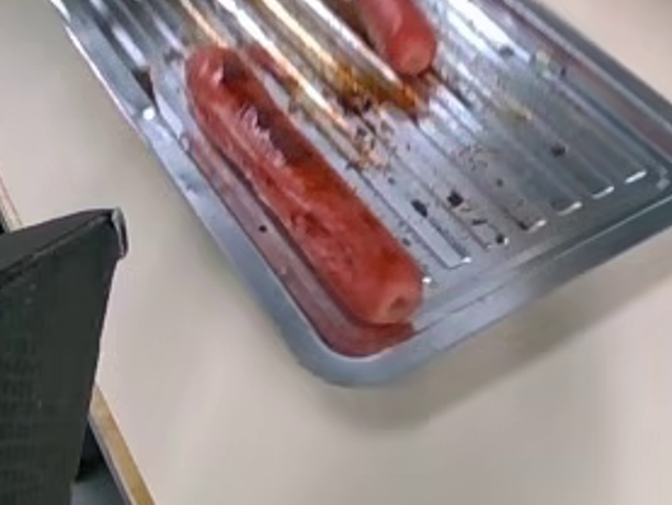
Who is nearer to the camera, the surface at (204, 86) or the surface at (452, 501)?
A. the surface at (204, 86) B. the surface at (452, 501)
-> B.
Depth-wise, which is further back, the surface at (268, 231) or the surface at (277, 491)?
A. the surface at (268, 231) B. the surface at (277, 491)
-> A.
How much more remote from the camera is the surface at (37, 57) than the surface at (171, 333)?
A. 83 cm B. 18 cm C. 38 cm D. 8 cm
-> D.
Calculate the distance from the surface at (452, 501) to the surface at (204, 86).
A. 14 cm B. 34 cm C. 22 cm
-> A.
